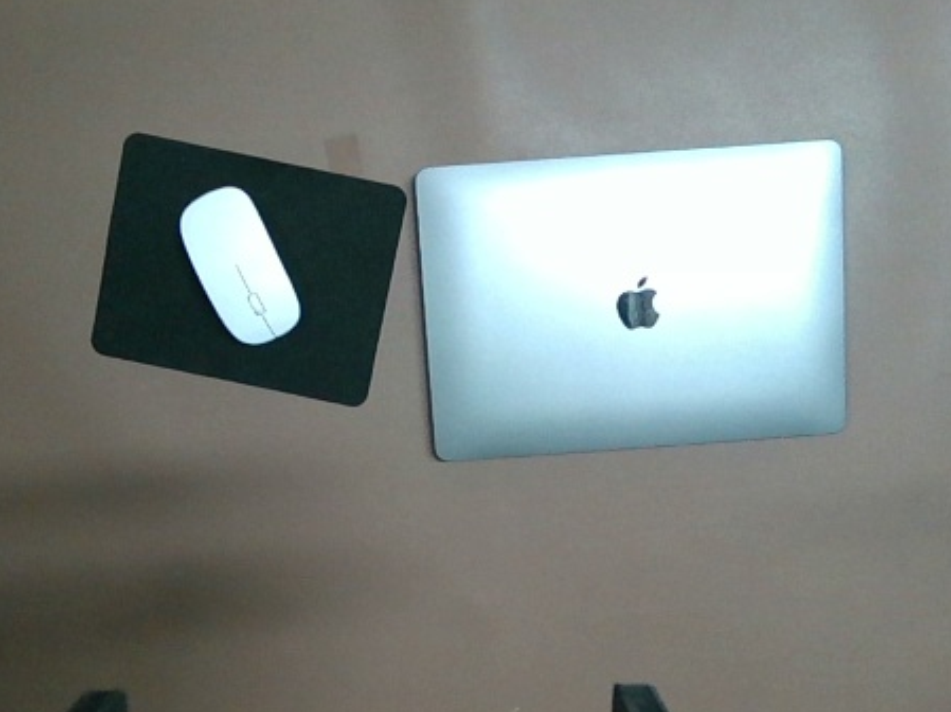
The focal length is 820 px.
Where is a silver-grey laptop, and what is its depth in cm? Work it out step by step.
Pixel: (647, 299)
Edge pixels: (424, 315), (842, 286)
Apparent span = sqrt((842 - 424)^2 + (315 - 286)^2) = 419 px
Real span ≈ 30.0 cm
Depth = focal length * real span / apparent span = 820 * 30.0 / 419 = 58.7 cm
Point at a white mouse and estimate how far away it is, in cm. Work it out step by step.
Pixel: (229, 246)
Edge pixels: (205, 196), (272, 338)
Apparent span = sqrt((272 - 205)^2 + (338 - 196)^2) = 157 px
Real span ≈ 10.9 cm
Depth = focal length * real span / apparent span = 820 * 10.9 / 157 = 56.9 cm
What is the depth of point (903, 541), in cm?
61.0
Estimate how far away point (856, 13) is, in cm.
57.0
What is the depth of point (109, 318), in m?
0.596
